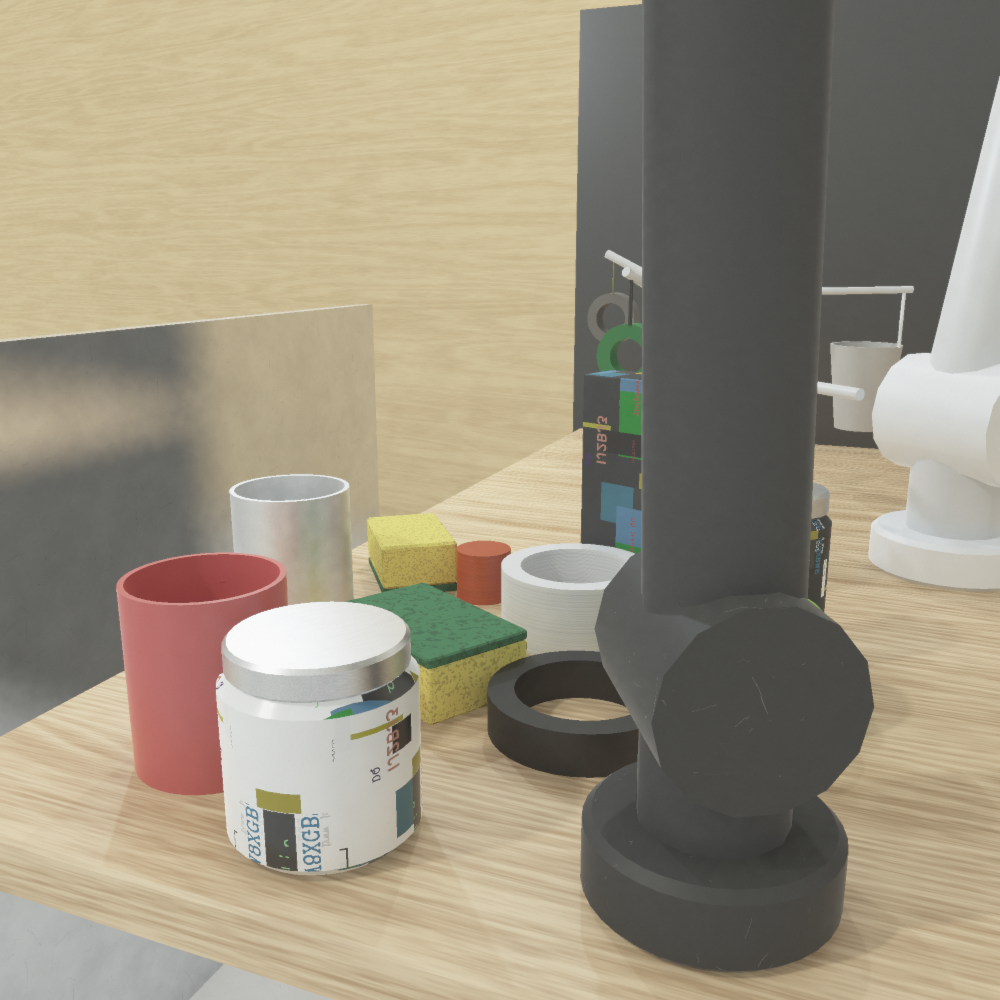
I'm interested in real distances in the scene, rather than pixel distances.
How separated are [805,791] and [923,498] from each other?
0.505 meters

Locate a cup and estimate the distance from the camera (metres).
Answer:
(860, 374), 1.007 metres

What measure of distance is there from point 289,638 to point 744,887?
0.208 m

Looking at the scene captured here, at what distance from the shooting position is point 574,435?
1402 mm

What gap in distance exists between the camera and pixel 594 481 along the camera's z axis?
28.35 inches

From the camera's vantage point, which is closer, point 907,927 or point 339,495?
point 907,927

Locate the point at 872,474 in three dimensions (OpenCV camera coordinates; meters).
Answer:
(0.439, -0.030, 1.157)

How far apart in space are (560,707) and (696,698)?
0.241 metres

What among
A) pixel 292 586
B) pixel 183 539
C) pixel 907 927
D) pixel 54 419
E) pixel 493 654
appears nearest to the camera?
pixel 907 927

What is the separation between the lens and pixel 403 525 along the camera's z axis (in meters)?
0.798

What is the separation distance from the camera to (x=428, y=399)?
3386 mm

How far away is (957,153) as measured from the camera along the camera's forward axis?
3.913 ft

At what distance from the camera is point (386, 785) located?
41.5 centimetres

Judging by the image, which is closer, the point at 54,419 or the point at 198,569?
the point at 198,569

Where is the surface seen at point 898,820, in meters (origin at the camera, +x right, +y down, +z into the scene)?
(0.185, 0.149, 0.456)

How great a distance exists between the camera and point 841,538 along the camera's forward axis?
0.901 m

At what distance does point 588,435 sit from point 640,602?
1.140ft

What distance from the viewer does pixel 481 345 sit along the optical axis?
3.221 m

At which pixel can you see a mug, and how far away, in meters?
(298, 532), 0.663 meters
